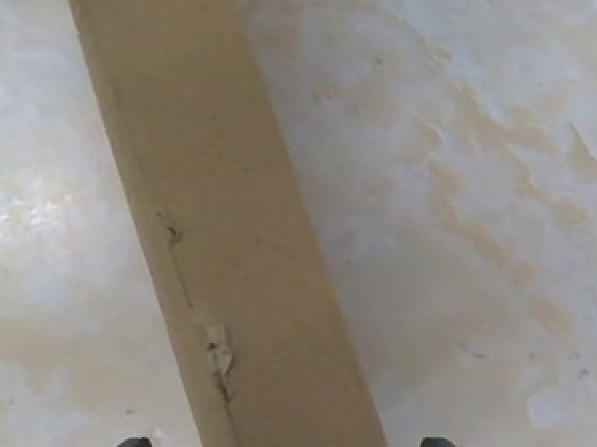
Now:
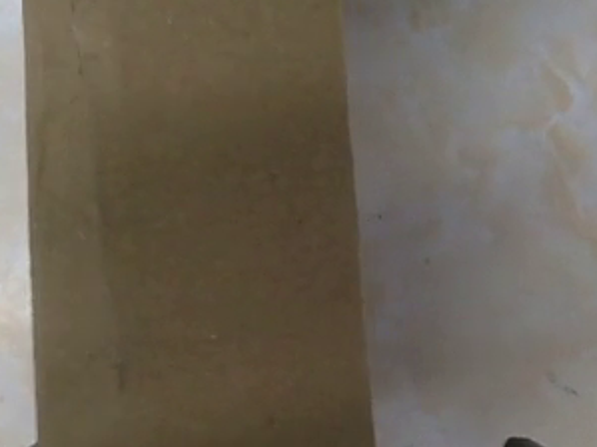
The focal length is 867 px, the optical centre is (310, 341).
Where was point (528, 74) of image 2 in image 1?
[405, 127]
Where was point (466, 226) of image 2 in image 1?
[375, 236]
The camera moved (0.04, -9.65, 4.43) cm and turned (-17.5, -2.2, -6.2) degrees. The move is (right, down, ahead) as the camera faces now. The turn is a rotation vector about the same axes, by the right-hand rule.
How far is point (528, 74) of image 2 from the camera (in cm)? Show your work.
Match in image 1: (405, 127)
Lens distortion: small
With the camera's turn undone = (405, 127) rotated by (17.5, 2.2, 6.2) degrees = (496, -173)
Parallax in y = -173 - 74 = -247 px
Pixels from centre = -173 - 341 = -514 px
Depth = (focal length * move down - pixels from centre * move ahead) / parallax = (867 * (-9.65) - (-514) * 4.43) / (-247) = (-8366.55 - (-2277.02)) / (-247) = -6089.53 / (-247) = 24.7 cm
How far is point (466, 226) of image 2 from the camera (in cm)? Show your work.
Match in image 1: (375, 236)
Lens distortion: small
With the camera's turn undone = (375, 236) rotated by (17.5, 2.2, 6.2) degrees = (443, -42)
Parallax in y = -42 - 226 = -268 px
Pixels from centre = -42 - 341 = -383 px
Depth = (focal length * move down - pixels from centre * move ahead) / parallax = (867 * (-9.65) - (-383) * 4.43) / (-268) = (-8366.55 - (-1696.69)) / (-268) = -6669.86 / (-268) = 24.9 cm
